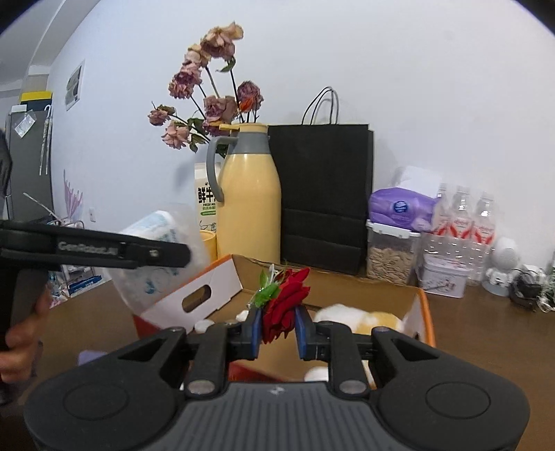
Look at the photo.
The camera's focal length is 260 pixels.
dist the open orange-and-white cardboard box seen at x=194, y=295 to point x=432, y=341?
Around 13.0 in
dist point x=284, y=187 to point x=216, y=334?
Around 21.1 in
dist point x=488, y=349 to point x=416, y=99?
Around 21.6 in
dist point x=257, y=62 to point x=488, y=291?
Around 34.5 in
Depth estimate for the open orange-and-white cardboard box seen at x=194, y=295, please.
Around 14.9 in
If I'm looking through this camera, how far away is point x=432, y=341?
Around 8.8 in
